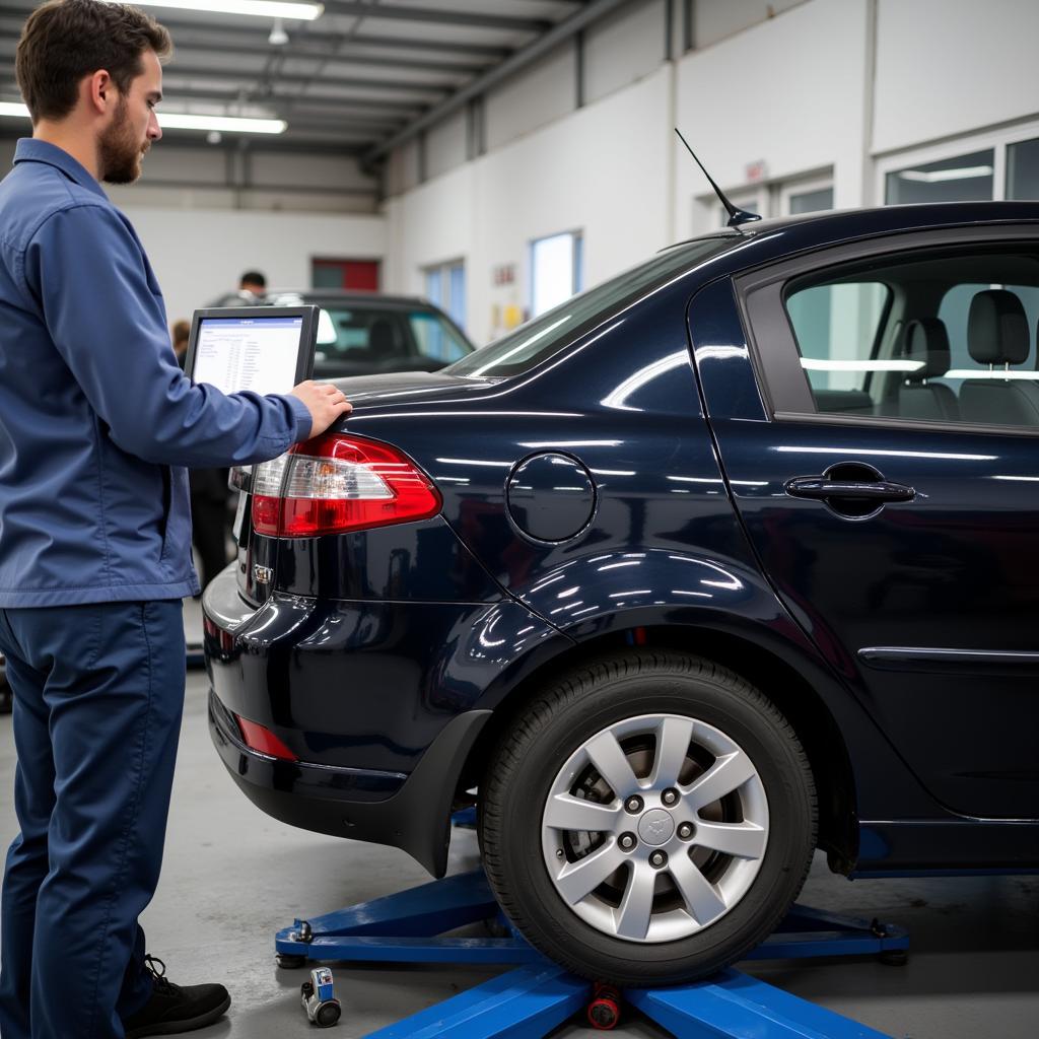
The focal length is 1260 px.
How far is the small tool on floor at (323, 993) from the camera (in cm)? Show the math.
Edges: (312, 968), (328, 1028)
Actual size ≈ 11.1 cm
Size in the image = sqrt((328 - 312)^2 + (1028 - 968)^2) = 62 px
Distance = focal length * actual size / size in the image = 1260 * 11.1 / 62 = 225.6 cm
